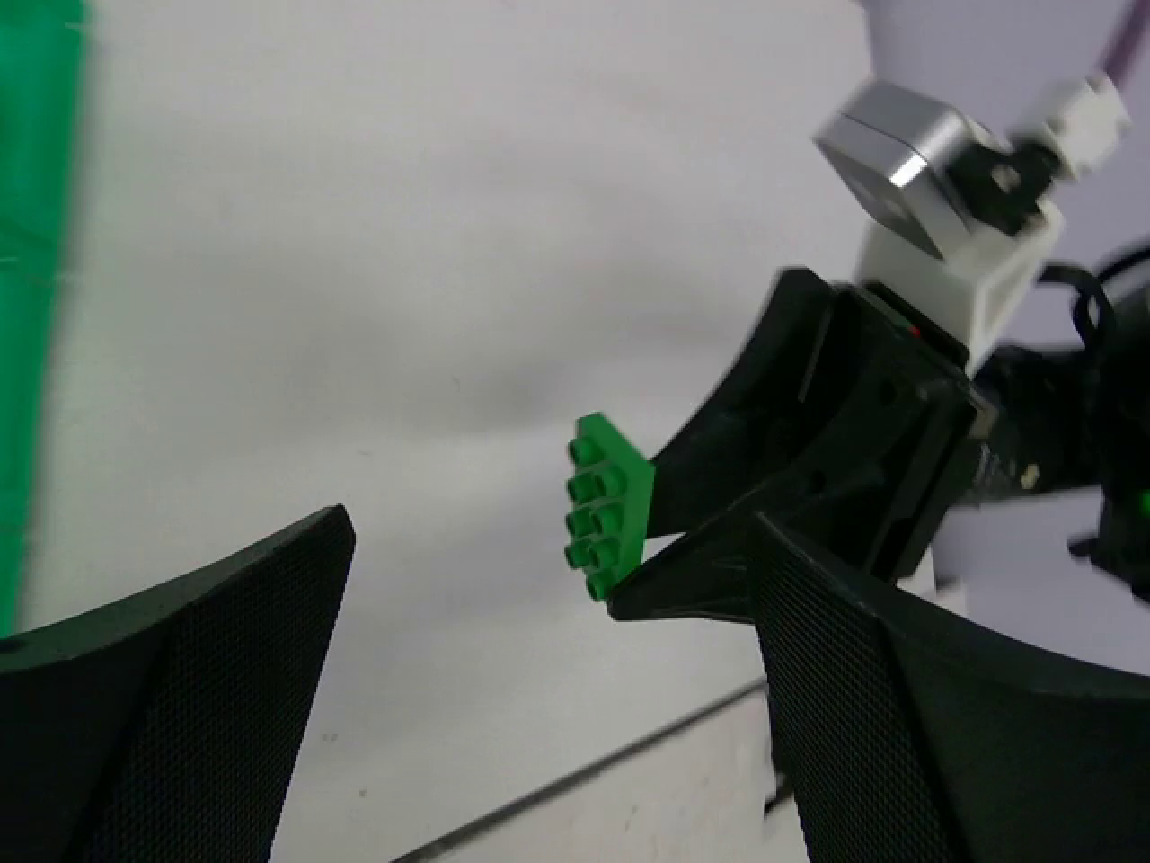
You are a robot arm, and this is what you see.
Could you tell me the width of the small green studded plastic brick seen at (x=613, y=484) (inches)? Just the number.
1.0
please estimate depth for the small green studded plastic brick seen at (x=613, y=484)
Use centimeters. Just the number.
21.1
